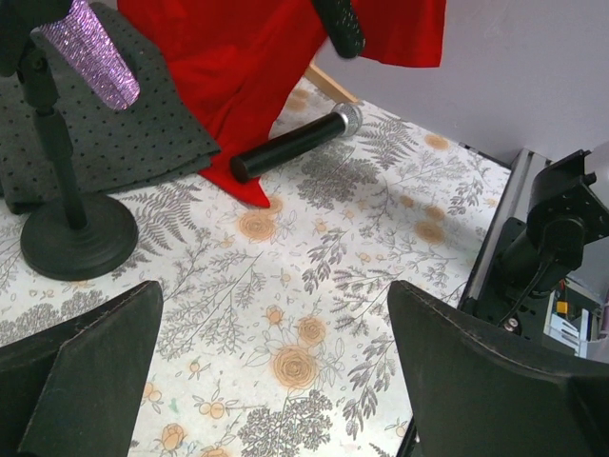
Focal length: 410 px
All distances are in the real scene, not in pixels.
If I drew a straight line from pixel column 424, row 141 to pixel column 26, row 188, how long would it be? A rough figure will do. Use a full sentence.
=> The Euclidean distance from pixel column 424, row 141 to pixel column 26, row 188 measures 558 millimeters.
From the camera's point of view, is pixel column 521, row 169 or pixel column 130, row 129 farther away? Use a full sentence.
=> For pixel column 130, row 129 versus pixel column 521, row 169, the deeper object is pixel column 521, row 169.
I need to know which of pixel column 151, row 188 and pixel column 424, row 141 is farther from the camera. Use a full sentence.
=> In this photo, of pixel column 151, row 188 and pixel column 424, row 141, the more distant one is pixel column 424, row 141.
